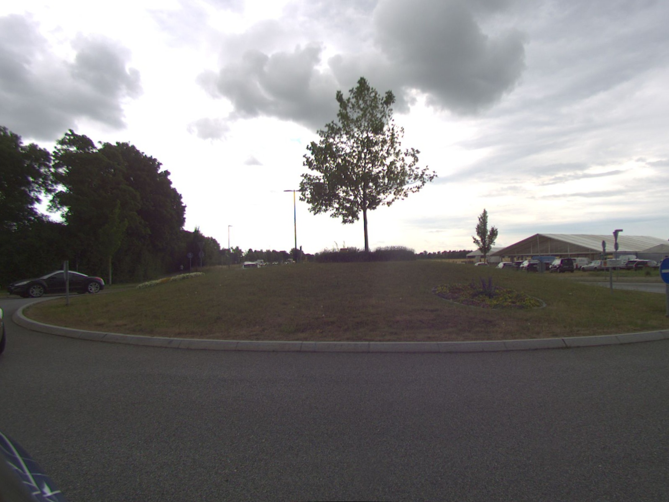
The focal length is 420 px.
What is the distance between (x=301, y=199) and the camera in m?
17.8

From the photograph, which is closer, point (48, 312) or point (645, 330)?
point (645, 330)

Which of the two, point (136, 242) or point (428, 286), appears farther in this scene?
point (136, 242)

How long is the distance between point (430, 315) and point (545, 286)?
5.75m

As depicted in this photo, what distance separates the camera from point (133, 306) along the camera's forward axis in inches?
430

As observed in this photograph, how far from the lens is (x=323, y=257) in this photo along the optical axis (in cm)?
1710

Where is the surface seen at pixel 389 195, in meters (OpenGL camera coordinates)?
(2.37, 2.35, -17.92)

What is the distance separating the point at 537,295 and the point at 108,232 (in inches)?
1129

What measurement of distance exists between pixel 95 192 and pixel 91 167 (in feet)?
12.2

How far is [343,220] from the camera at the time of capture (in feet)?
53.1

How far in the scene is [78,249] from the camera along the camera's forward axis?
112ft

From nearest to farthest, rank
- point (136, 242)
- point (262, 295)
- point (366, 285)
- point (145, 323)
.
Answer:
point (145, 323) < point (262, 295) < point (366, 285) < point (136, 242)

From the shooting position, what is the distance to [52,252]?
107ft

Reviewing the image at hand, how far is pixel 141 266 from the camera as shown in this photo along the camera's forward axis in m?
45.0

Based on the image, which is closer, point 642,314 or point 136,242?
point 642,314

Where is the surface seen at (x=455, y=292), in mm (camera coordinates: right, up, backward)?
(3114, -1026, -10553)

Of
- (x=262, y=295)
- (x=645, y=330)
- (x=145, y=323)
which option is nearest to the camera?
(x=645, y=330)

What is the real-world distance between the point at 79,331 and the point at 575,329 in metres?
9.20

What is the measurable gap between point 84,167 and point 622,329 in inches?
1541

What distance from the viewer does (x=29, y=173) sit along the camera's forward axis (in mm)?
35271

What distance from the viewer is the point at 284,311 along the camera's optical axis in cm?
891

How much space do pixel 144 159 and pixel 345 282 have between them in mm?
39916

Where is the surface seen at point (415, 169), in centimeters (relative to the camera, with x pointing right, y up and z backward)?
(326, 317, -1656)
